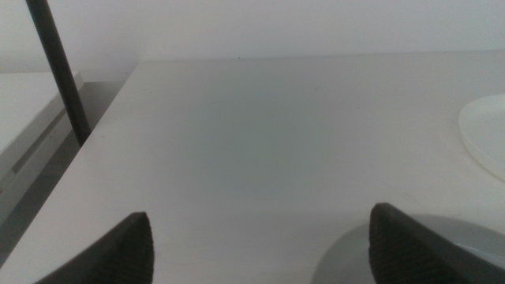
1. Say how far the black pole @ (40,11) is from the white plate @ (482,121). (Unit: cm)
49.6 cm
